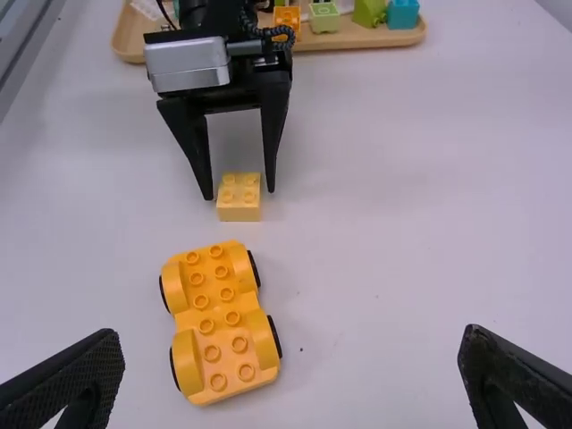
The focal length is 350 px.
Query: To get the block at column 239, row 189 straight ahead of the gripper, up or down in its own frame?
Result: down
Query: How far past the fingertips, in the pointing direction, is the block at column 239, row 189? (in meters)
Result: 0.180 meters
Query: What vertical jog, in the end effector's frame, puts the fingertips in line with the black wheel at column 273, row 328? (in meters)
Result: down: 0.077 meters
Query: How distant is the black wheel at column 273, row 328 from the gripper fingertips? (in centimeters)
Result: 11.8 centimeters
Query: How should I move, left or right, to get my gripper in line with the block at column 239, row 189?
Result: left
